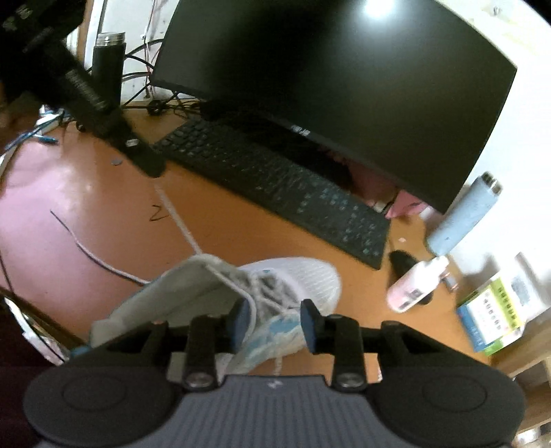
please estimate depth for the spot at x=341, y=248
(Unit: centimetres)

38.5

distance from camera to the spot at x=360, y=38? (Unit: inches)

10.2

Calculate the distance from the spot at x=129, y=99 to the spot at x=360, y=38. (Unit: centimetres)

55.3

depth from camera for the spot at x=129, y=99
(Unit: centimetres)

50.3

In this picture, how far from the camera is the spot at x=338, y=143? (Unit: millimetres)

351

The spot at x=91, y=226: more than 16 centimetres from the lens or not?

yes

